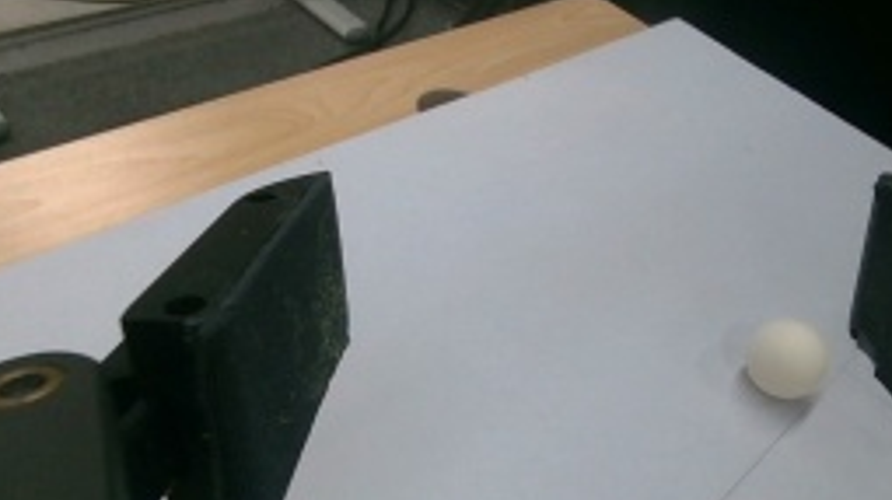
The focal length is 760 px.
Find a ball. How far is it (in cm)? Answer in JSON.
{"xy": [785, 354], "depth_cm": 38.4}
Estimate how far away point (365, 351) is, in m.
0.359
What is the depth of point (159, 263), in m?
0.372
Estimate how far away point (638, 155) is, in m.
0.521
